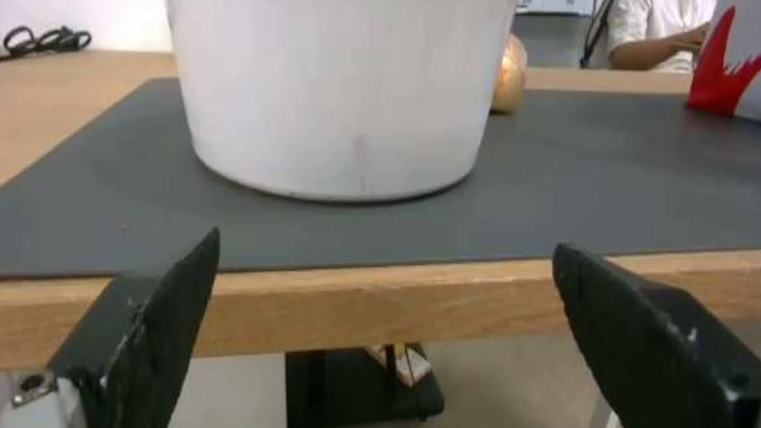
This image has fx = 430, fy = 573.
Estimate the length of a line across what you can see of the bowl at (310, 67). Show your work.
Actual size: about 18.3 cm
Edges: (177, 67), (498, 67)
Size in pixels = 498 - 177 = 321 px
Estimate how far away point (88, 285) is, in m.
0.18
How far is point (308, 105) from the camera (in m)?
0.21
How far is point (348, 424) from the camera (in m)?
1.20
